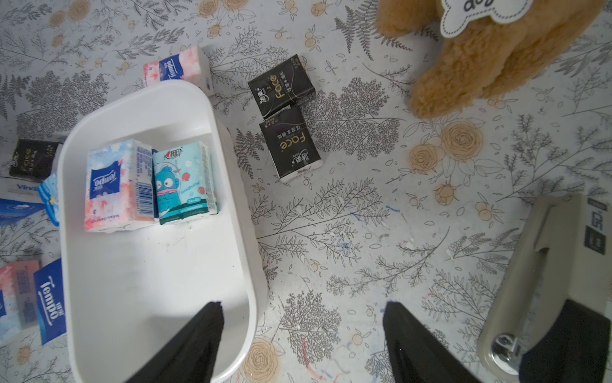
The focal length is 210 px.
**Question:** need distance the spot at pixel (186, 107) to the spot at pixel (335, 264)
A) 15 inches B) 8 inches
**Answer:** B

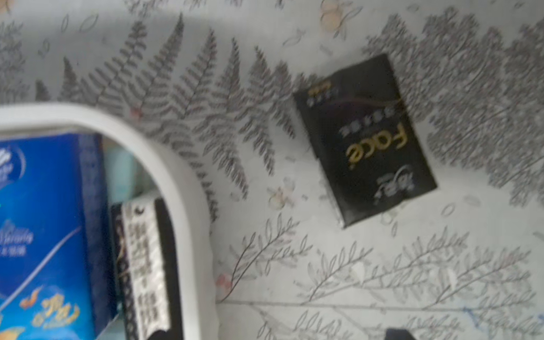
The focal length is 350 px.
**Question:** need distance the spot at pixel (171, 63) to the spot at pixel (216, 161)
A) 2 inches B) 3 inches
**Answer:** A

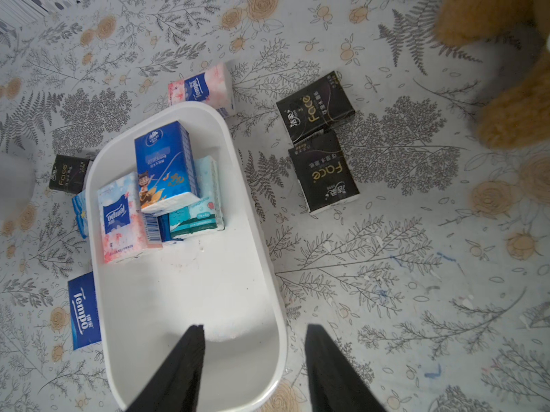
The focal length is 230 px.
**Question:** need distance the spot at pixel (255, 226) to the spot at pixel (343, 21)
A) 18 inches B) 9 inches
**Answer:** B

